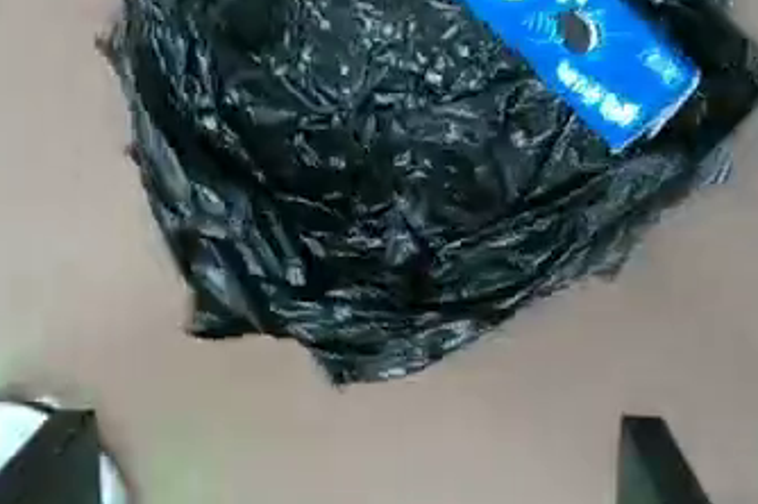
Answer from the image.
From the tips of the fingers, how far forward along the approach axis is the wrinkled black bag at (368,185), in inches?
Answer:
15
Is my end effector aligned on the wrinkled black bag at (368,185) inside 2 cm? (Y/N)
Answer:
N
